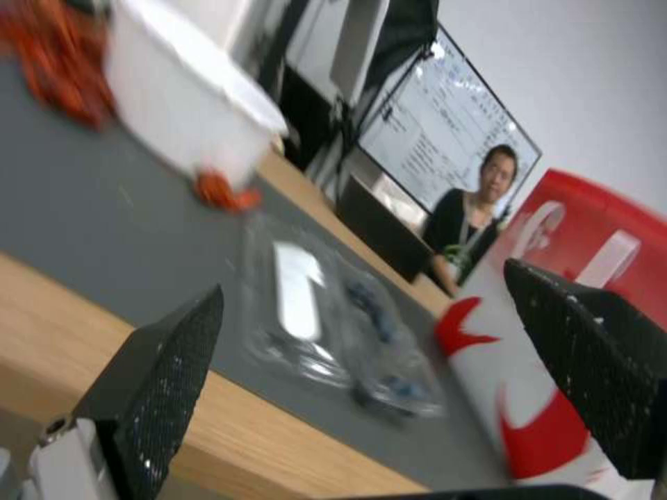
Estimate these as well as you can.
1. What's the z-distance of the point at x=410, y=42 from the camera?
(a) 277.4 centimeters
(b) 64.4 centimeters
(c) 133.7 centimeters
(d) 575.5 centimeters
(c)
2. Depth reading at the point at x=183, y=382?
(a) 4.9 centimeters
(b) 9.1 centimeters
(b)
3. Distance from camera: which is greater, the point at x=628, y=412 or the point at x=492, y=128?
(a) the point at x=628, y=412
(b) the point at x=492, y=128
(b)
4. Which of these is closer to the viewer: the point at x=178, y=90 or the point at x=31, y=271?
(a) the point at x=178, y=90
(b) the point at x=31, y=271
(b)
5. Need depth of the point at x=26, y=135 from the camera.
(a) 26.0 centimeters
(b) 61.4 centimeters
(c) 39.9 centimeters
(d) 94.4 centimeters
(a)
